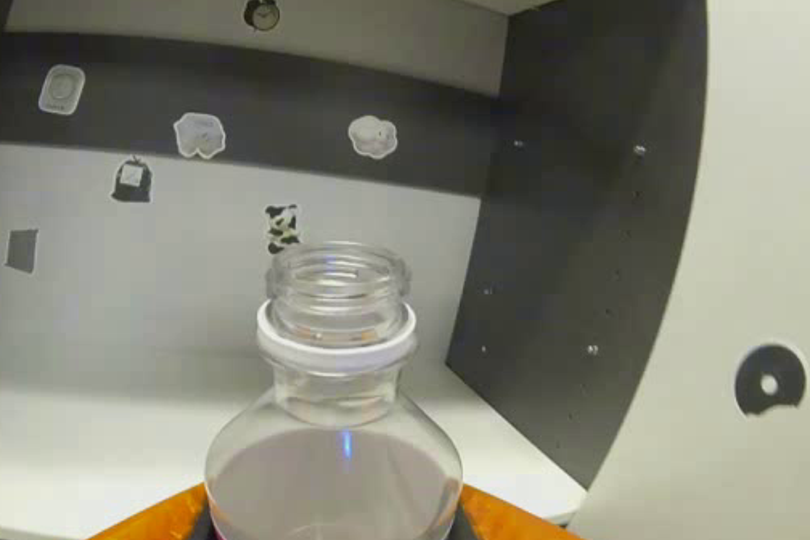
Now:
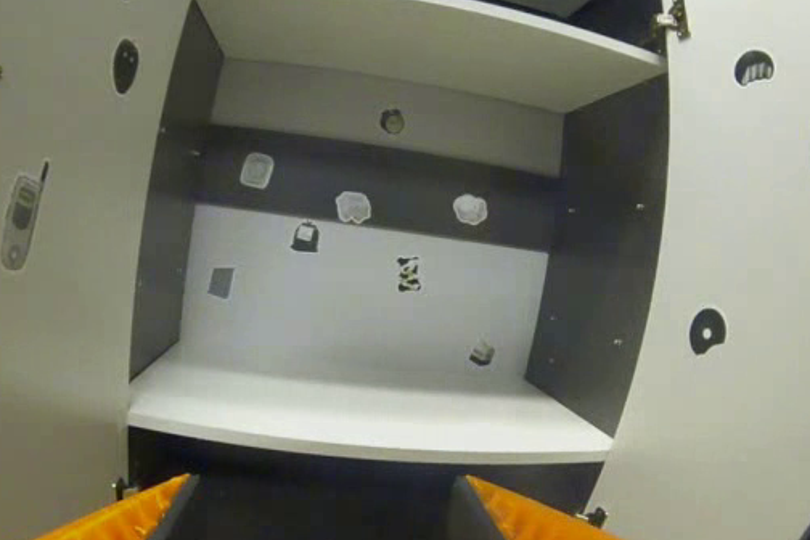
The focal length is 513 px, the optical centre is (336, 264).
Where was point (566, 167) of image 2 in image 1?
[510, 86]
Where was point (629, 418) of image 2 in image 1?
[615, 472]
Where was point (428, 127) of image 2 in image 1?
[314, 22]
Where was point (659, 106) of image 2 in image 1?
[684, 9]
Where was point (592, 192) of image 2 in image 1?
[553, 123]
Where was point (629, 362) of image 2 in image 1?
[618, 389]
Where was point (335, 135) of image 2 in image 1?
[177, 36]
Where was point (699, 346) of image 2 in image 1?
[754, 402]
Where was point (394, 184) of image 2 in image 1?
[262, 101]
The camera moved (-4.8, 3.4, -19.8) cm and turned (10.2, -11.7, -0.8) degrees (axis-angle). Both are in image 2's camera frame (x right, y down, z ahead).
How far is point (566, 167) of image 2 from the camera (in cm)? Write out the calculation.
Match in image 1: (510, 86)
Lens distortion: too large to triangulate
Depth by eye ≈ 62.5 cm
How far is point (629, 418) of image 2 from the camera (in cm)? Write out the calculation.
Match in image 1: (615, 472)
Lens distortion: too large to triangulate
Depth by eye ≈ 37.5 cm
